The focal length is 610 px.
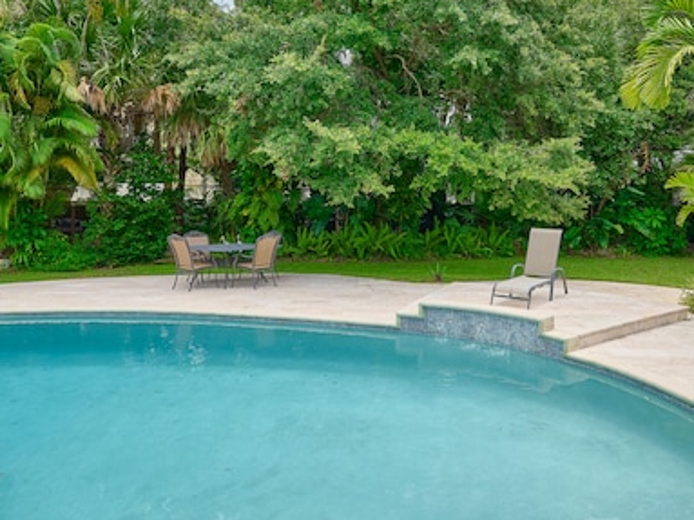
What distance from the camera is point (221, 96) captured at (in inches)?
467

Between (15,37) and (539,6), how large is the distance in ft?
36.8

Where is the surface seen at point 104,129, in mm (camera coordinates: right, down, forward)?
(-6008, -3293, 15634)

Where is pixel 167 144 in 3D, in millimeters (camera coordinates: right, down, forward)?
(-4679, -3090, 16392)

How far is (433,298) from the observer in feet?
31.0

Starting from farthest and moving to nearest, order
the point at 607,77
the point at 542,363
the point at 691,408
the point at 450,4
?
the point at 607,77 → the point at 450,4 → the point at 542,363 → the point at 691,408

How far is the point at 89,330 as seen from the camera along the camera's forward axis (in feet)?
32.8

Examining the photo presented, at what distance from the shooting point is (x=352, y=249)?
15.7 metres

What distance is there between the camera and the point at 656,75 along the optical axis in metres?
9.19

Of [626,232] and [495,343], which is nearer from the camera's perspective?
[495,343]

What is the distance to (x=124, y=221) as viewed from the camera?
50.5 feet

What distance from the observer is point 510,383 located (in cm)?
725

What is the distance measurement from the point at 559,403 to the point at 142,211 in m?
11.8

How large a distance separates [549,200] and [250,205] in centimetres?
782

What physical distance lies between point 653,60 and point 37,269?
44.5 feet

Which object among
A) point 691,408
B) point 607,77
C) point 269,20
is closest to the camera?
point 691,408

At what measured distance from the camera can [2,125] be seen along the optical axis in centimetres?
1290

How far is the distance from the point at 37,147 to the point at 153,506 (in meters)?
10.7

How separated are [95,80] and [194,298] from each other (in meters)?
7.00

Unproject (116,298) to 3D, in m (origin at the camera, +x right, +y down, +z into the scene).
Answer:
(-4.01, 0.63, 11.29)

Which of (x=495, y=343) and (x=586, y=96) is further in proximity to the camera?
(x=586, y=96)

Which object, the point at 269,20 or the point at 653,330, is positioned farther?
the point at 269,20

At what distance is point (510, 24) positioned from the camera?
393 inches
